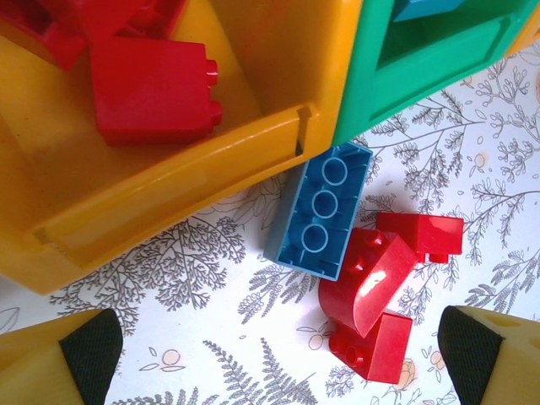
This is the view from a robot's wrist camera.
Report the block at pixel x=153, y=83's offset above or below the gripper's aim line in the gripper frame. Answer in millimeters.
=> up: 60 millimeters
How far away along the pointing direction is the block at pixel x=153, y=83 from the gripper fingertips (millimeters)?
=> roughly 50 millimeters
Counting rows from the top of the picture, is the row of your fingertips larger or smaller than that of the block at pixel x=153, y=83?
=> larger
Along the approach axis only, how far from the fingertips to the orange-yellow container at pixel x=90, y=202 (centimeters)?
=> roughly 1.7 centimeters
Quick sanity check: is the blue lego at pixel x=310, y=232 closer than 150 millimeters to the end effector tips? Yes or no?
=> yes
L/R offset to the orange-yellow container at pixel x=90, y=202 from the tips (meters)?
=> left: 0.055 meters
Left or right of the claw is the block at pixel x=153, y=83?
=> left
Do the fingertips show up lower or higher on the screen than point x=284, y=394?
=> higher
